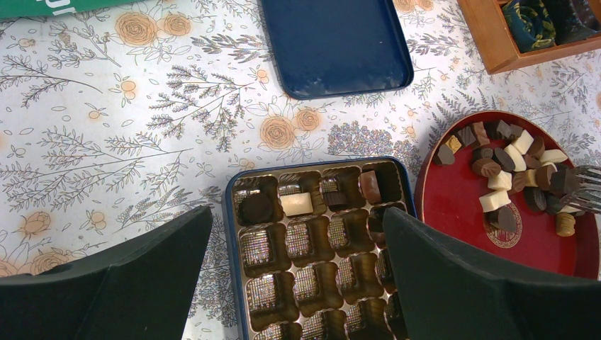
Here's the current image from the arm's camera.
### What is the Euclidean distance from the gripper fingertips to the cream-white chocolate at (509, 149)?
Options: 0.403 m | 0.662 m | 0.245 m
0.403 m

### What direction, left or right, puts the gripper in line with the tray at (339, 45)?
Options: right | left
right

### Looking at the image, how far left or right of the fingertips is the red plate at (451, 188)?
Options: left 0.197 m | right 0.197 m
right 0.197 m

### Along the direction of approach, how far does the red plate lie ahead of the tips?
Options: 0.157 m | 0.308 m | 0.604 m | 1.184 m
0.157 m

